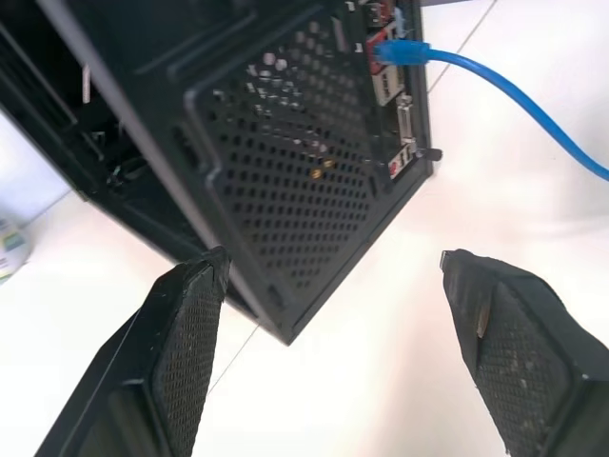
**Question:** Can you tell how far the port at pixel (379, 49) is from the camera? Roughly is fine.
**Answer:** 21 cm from the camera.

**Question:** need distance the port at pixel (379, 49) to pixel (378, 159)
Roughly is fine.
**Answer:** I'd say 7 cm.

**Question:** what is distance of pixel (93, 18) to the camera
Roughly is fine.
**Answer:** Roughly 11 cm.

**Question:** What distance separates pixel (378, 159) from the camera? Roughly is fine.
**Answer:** I'd say 25 cm.

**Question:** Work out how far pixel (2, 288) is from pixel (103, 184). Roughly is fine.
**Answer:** I get 16 cm.

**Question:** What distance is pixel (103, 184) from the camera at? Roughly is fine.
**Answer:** That's 47 cm.

